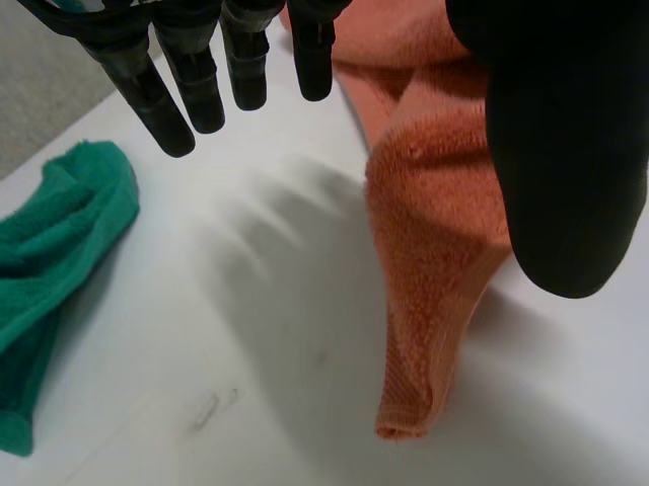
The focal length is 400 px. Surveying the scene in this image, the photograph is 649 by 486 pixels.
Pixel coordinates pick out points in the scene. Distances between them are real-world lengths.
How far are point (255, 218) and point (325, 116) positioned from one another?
0.084 m

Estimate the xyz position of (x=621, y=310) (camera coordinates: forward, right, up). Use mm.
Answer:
(128, 96, -21)

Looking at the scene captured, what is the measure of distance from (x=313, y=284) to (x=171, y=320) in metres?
0.084

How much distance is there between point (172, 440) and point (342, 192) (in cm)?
14.0

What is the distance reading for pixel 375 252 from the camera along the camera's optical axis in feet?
0.586

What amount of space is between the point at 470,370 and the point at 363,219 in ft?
0.283

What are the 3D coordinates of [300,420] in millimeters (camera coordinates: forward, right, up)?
(149, -9, -66)

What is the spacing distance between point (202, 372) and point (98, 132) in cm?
39.7

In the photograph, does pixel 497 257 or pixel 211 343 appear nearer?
pixel 497 257

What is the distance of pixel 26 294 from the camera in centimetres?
24.9

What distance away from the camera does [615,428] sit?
0.366 ft

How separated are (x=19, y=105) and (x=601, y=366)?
65.5cm

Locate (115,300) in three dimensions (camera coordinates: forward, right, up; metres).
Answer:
(0.242, -0.128, -0.033)

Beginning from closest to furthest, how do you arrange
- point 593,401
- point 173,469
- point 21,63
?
point 593,401 < point 173,469 < point 21,63

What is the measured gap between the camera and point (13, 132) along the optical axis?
51.9 cm

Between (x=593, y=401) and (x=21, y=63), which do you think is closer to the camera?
(x=593, y=401)

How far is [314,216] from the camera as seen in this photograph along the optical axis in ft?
0.686

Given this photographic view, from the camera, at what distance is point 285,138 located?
265 mm

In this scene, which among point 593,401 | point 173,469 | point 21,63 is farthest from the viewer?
point 21,63

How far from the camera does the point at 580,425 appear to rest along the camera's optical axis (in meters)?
0.114

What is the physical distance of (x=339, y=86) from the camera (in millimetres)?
269

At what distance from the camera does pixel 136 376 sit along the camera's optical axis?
0.199 metres
